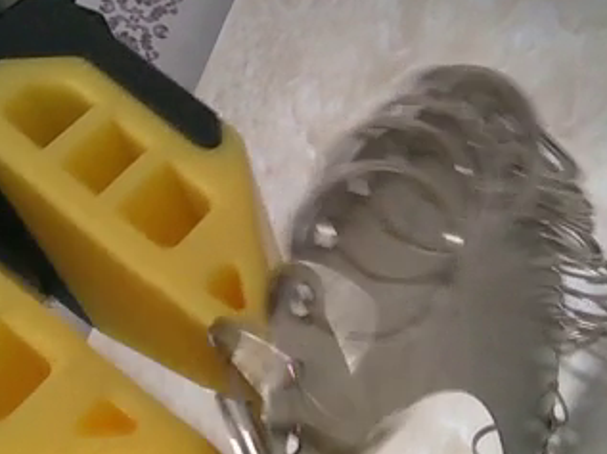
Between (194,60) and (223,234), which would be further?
(194,60)

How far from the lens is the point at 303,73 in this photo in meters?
0.501

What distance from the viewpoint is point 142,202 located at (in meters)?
0.102

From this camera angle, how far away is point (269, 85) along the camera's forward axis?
1.794ft

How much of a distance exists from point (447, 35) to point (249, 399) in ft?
0.997

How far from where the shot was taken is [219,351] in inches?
3.71

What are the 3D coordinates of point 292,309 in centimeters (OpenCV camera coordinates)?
(-0.2, 1.1, 10.1)

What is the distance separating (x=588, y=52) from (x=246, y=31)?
0.402 m

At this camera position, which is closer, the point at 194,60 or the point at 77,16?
the point at 77,16

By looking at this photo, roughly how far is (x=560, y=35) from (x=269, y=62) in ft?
0.980

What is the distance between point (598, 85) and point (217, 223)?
0.693 ft

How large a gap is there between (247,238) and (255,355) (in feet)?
0.053

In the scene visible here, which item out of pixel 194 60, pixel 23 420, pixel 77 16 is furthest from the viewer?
pixel 194 60

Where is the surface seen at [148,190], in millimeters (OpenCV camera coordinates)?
(-21, -5, 102)

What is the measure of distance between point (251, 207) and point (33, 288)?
0.072 metres

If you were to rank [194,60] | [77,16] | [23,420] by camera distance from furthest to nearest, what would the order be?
[194,60]
[77,16]
[23,420]

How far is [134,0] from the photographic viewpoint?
2.343 feet

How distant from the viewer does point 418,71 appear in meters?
0.377

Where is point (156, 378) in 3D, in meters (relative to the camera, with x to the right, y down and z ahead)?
(-0.108, 0.110, 0.547)

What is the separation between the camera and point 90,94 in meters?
0.108

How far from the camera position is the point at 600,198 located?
0.252 meters

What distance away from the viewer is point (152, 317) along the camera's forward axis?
107mm
